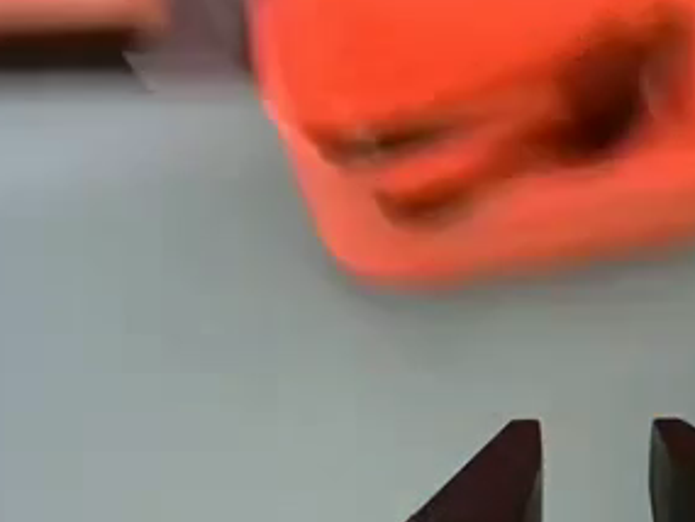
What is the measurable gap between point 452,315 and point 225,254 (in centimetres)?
9.9

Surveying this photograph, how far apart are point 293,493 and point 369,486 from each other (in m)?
0.024

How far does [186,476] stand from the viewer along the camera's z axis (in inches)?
10.68

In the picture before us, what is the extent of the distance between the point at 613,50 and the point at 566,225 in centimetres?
12.9

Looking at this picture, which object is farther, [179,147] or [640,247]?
[179,147]

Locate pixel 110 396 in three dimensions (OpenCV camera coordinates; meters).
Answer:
(-0.081, 0.048, 0.299)

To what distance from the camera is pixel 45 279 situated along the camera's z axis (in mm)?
343

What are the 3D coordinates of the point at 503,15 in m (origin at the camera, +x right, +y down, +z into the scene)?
(0.074, -0.116, 0.373)

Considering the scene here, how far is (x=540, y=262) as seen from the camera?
12.42 inches

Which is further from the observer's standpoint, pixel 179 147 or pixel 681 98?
pixel 179 147

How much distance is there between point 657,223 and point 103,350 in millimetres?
217

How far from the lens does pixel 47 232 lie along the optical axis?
363mm

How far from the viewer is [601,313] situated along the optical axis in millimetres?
304

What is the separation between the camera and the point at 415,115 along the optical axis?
15.24 inches

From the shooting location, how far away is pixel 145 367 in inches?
12.06

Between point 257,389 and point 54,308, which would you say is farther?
point 54,308

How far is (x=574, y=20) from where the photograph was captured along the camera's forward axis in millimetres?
375

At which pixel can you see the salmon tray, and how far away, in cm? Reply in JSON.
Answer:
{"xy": [342, 184], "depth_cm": 27.6}
